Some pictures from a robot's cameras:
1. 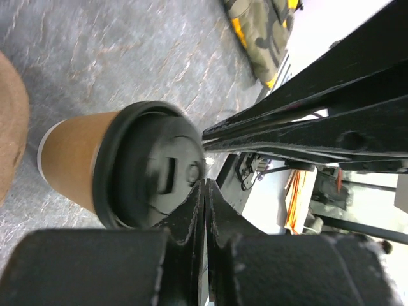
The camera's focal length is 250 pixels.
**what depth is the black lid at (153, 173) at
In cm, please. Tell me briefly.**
Looks like 12.5 cm.

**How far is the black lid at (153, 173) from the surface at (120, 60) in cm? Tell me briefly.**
Straight line: 15.5 cm.

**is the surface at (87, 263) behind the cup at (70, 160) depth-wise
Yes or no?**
no

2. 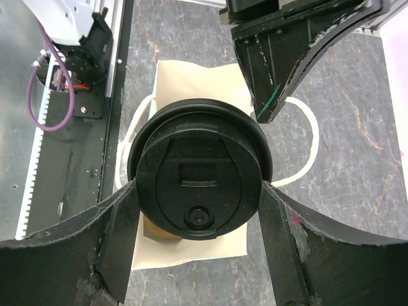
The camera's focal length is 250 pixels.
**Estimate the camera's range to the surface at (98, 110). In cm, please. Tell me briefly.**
Close to 50.1 cm.

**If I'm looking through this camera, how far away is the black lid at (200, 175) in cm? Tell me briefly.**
Estimated at 13.8 cm.

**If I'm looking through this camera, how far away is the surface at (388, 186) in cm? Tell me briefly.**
It's 61.5 cm away.

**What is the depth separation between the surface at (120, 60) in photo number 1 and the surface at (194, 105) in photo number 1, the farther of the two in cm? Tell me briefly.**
The surface at (194, 105) in photo number 1 is farther by 10.7 cm.

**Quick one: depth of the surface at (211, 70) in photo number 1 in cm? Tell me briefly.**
That's 36.7 cm.

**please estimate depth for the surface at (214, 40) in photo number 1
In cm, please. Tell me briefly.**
Maybe 36.4 cm.

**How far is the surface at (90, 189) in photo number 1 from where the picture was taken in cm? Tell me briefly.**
I'd estimate 12.2 cm.

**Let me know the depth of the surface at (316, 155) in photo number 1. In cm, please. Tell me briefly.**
I'd estimate 12.6 cm.

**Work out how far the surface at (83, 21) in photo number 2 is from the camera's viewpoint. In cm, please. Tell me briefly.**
Around 36.8 cm.

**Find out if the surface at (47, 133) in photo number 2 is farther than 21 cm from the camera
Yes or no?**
yes

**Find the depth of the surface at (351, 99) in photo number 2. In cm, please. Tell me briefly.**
Depth: 65.0 cm.

